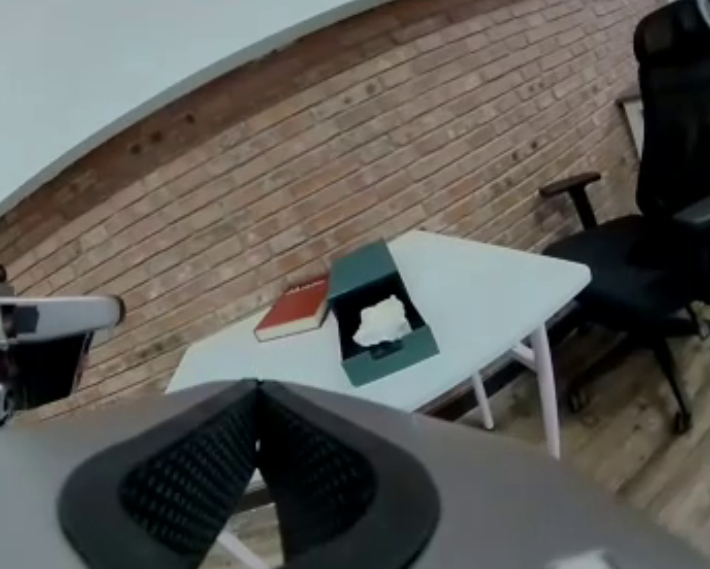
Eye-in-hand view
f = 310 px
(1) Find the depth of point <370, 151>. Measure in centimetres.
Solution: Around 90.7 cm.
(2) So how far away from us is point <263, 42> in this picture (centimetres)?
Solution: Around 63.7 cm.
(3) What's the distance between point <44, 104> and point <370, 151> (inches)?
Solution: Around 38.7 in.
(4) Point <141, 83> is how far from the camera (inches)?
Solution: Around 21.9 in.
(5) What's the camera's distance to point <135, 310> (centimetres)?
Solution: Around 82.6 cm.
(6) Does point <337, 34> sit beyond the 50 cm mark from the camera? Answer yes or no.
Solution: Yes.
